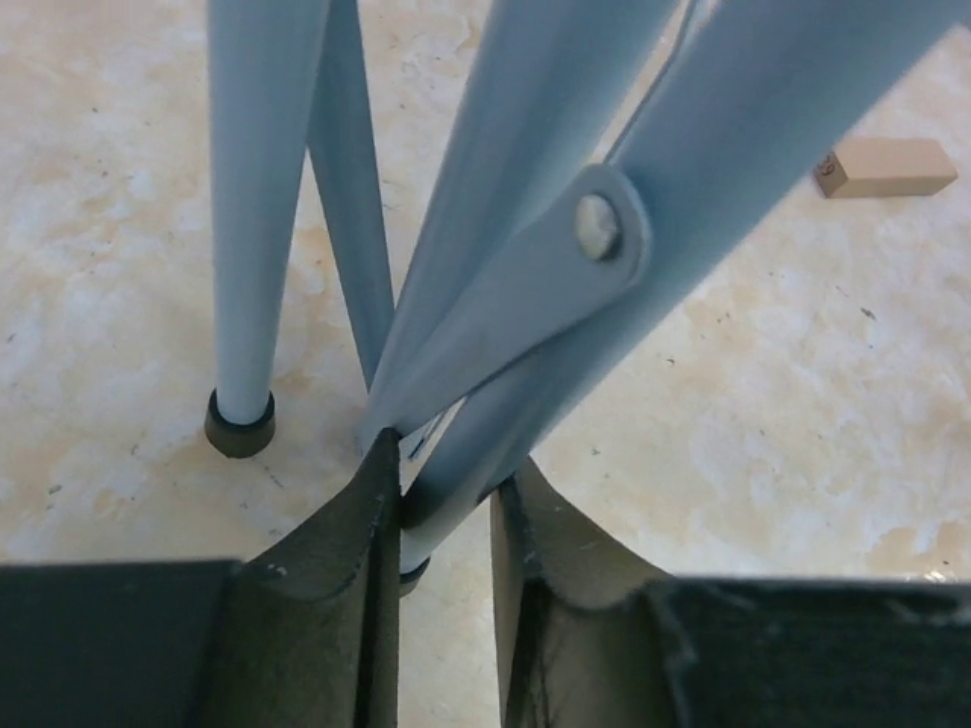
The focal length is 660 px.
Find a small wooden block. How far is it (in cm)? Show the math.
Position in the image: (885, 167)
Endpoints: (886, 137), (886, 196)
Size in the image = 196 - 137 = 59 px
Actual size ≈ 3.0 cm
Depth = focal length × actual size / size in the image = 660 × 3.0 / 59 = 33.6 cm
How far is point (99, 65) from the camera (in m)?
0.241
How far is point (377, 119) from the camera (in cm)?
26.5
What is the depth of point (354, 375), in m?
0.216
